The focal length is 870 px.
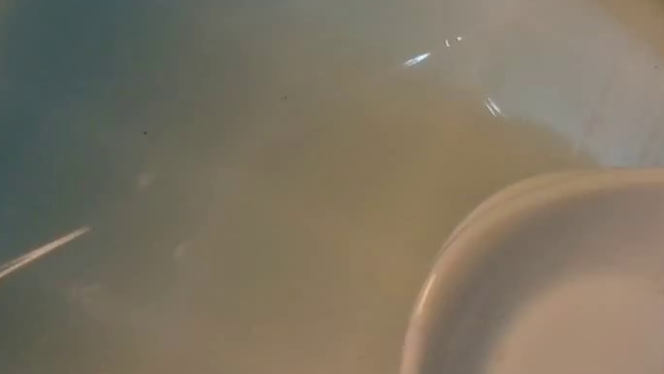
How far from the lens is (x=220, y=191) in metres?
0.231

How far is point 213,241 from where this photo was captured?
0.231m

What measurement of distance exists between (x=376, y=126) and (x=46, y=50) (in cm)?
8.5

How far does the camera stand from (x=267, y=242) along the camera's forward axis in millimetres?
233

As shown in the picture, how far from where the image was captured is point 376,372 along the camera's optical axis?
0.767 feet

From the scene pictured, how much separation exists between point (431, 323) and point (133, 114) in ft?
0.306

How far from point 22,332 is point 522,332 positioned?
128 millimetres

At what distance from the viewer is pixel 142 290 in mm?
227

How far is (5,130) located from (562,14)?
0.152 m

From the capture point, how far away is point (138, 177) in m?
0.228

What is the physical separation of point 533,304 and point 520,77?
0.210 ft

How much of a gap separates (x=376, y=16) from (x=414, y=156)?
0.130 ft

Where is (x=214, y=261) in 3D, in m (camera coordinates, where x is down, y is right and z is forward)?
(0.020, -0.031, 0.230)

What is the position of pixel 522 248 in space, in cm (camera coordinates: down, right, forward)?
(1.6, 5.1, 22.9)

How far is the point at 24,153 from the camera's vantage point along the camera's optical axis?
0.224 meters

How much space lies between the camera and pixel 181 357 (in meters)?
0.228

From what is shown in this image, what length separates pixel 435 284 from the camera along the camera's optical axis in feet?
0.745

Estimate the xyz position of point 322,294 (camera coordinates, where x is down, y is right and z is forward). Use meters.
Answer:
(0.029, -0.002, 0.234)
